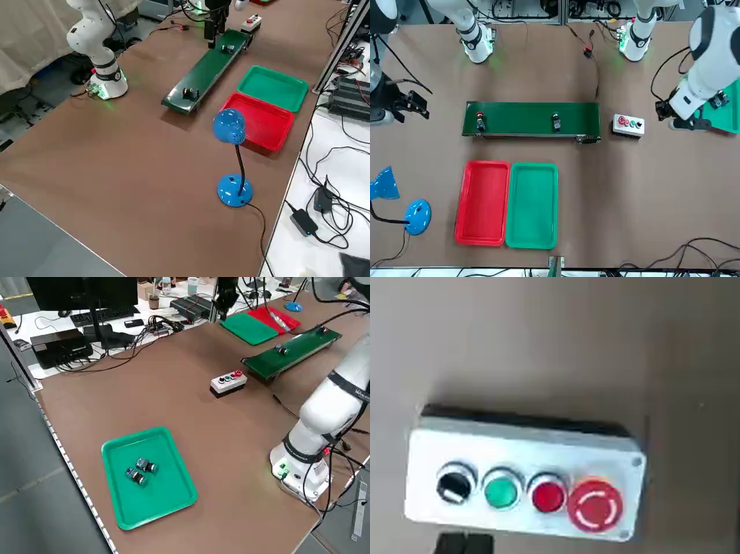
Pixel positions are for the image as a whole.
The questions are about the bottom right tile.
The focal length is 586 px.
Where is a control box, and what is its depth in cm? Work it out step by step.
Position in the image: (524, 491)
Edges: (409, 462), (640, 491)
Apparent size = sqrt((640 - 409)^2 + (491 - 462)^2) = 233 px
Real size ≈ 16.9 cm
Distance from the camera = focal length * real size / apparent size = 586 * 16.9 / 233 = 42.5 cm
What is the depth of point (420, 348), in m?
0.468
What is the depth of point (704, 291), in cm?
45.9
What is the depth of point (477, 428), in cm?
43.2
